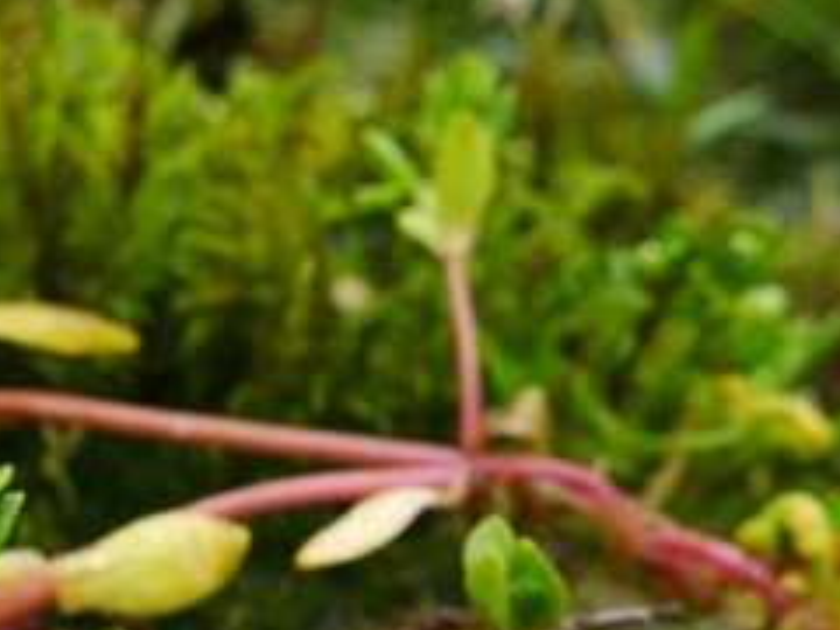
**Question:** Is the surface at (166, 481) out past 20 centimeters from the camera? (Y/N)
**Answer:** N

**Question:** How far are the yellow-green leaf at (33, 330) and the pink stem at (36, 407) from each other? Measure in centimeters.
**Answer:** Estimated: 0.4 centimeters.

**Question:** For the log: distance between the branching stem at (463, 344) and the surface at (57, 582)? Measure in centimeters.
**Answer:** My estimate is 2.6 centimeters.

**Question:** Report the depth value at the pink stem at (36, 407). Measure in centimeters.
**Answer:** I'd estimate 13.7 centimeters.

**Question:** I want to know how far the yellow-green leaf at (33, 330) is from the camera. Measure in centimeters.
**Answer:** It's about 13.8 centimeters away.

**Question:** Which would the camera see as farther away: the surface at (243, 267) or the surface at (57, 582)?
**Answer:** It's the surface at (243, 267).

